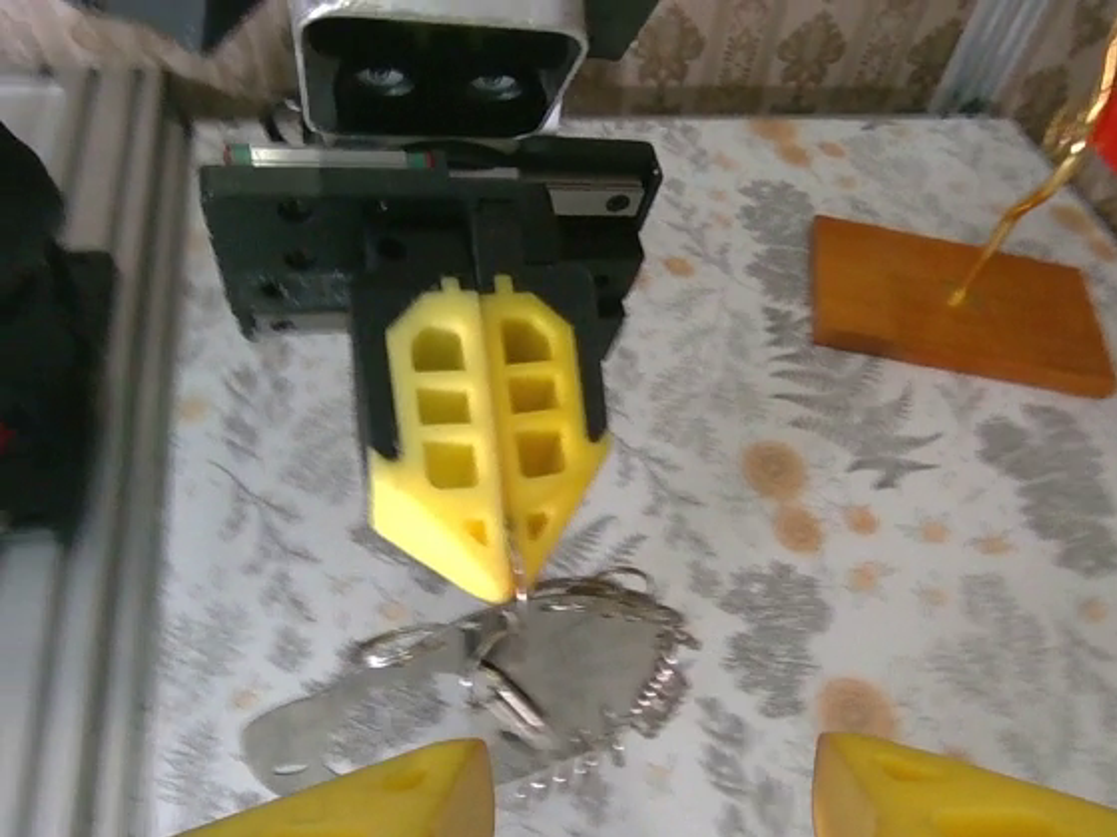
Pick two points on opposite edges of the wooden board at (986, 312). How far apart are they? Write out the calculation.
Actual size ~ 21.0 cm
Edges: (812, 278), (1102, 335)
Apparent size = sqrt((1102 - 812)**2 + (335 - 278)**2) = 296 px
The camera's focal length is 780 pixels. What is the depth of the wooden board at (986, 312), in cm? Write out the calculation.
Distance from the camera = focal length * actual size / apparent size = 780 * 21.0 / 296 = 55.3 cm
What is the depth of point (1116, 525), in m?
0.47
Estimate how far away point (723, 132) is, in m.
0.65
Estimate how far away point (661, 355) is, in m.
0.49
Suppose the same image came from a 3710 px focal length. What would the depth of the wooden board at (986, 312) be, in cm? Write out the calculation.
Distance from the camera = focal length * actual size / apparent size = 3710 * 21.0 / 296 = 263.2 cm
